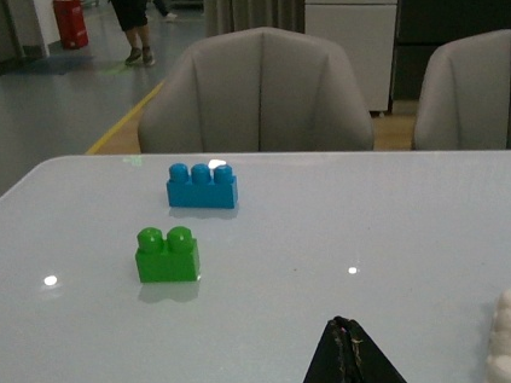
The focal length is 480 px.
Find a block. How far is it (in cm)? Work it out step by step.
Location: (204, 189)
Edge pixels: (167, 185), (236, 186)
Apparent span = sqrt((236 - 167)^2 + (186 - 185)^2) = 69 px
True span: about 9.7 cm
Distance = focal length * true span / apparent span = 480 * 9.7 / 69 = 67.5 cm
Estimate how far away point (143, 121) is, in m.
0.98
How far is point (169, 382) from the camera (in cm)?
42.2
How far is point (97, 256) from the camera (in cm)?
60.1
